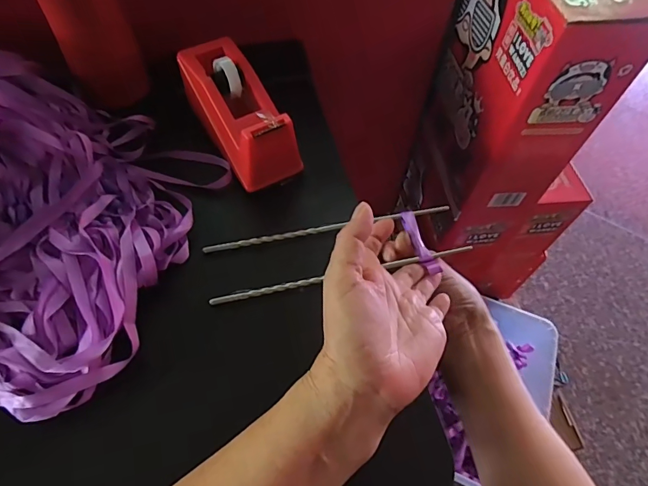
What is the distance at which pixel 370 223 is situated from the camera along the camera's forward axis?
269mm

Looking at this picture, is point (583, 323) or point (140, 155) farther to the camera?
point (583, 323)

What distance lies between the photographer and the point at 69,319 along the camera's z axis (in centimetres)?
30.5

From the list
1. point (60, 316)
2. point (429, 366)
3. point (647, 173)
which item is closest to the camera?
point (429, 366)

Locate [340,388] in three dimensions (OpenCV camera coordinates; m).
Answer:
(0.009, 0.081, 0.232)

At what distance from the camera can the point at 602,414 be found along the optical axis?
105.8 cm

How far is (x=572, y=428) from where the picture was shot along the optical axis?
76.4 centimetres

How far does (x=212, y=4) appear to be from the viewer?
0.543 metres

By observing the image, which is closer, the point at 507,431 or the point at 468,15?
the point at 507,431

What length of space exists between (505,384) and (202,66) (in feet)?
1.306

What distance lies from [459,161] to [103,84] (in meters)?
0.446

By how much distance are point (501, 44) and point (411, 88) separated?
0.593 feet

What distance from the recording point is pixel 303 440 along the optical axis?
0.729ft

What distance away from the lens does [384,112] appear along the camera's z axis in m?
0.627

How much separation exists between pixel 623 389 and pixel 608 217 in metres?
0.600

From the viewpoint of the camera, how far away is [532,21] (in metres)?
0.412

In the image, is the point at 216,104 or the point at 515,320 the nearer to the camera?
the point at 216,104

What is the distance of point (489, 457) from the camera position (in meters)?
0.345

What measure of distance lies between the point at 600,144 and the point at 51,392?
1.848m

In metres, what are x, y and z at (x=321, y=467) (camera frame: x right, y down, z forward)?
(-0.001, 0.122, 0.225)

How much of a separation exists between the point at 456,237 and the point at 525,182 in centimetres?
14.5

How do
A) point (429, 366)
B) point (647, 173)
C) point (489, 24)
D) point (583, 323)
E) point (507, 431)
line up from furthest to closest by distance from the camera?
1. point (647, 173)
2. point (583, 323)
3. point (489, 24)
4. point (507, 431)
5. point (429, 366)

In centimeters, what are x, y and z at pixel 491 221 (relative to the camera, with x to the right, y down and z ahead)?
(24.5, -3.1, 62.3)
